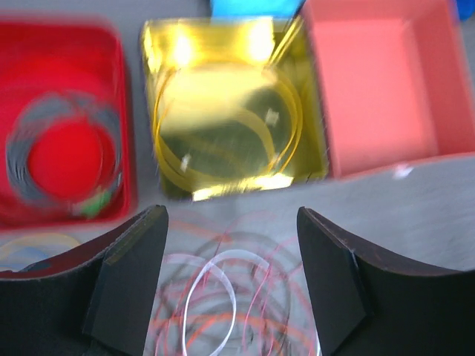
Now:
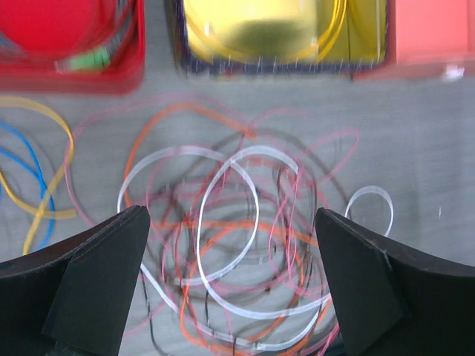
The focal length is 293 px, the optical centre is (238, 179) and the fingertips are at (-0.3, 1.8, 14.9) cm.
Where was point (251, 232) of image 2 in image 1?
[232, 322]
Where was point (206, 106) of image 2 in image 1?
[187, 221]
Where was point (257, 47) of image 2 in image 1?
[226, 170]
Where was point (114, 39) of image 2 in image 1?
[114, 182]
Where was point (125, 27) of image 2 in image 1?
[120, 174]
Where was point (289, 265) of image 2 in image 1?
[268, 352]
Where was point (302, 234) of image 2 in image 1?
[279, 324]
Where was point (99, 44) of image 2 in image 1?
[104, 186]
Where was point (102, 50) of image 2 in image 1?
[105, 191]
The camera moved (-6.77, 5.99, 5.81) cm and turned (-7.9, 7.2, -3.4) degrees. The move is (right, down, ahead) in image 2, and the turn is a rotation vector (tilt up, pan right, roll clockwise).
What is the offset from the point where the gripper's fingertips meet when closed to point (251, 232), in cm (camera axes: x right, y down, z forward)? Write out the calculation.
In image 1: (232, 322)
Lens distortion: small
With the camera's turn undone = (232, 322) rotated by (7.9, -7.2, 3.4) degrees = (189, 275)
Disparity in x = 189 − 251 = -62 px
Pixels from centre = 189 − 238 = -49 px
Depth = (focal length × move right − pixels from centre × move ahead) ÷ disparity = (293 × (-6.77) − (-49) × 5.81) ÷ (-62) = (-1983.61 − (-284.69)) ÷ (-62) = -1698.92 ÷ (-62) = 27.4 cm
Right of the camera = (x − centre x) × depth ÷ focal length = (251 − 238) × 27.4 ÷ 293 = 1.2 cm
Down from the camera = (y − centre y) × depth ÷ focal length = (232 − 179) × 27.4 ÷ 293 = 5.0 cm
From the fingertips = (right, down, depth) − fingertips = (1.2, 5.0, 27.4) − (-0.3, 1.8, 14.9) = (1.5, 3.2, 12.5) cm
Between the fingers? no
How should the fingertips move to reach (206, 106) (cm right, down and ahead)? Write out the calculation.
In image 1: (187, 221)
Lens distortion: small
With the camera's turn undone = (187, 221) rotated by (7.9, -7.2, 3.4) degrees = (147, 177)
Disparity in y = 177 − 106 = 71 px
Pixels from centre = 177 − 179 = -2 px
Depth = (focal length × move down − pixels from centre × move ahead) ÷ disparity = (293 × 5.99 − (-2) × 5.81) ÷ 71 = (1755.07 − (-11.62)) ÷ 71 = 1766.69 ÷ 71 = 24.9 cm
Right of the camera = (x − centre x) × depth ÷ focal length = (206 − 238) × 24.9 ÷ 293 = -2.7 cm
Down from the camera = (y − centre y) × depth ÷ focal length = (106 − 179) × 24.9 ÷ 293 = -6.2 cm
From the fingertips = (right, down, depth) − fingertips = (-2.7, -6.2, 24.9) − (-0.3, 1.8, 14.9) = (-2.4, -8.0, 10.0) cm
Between the fingers? no
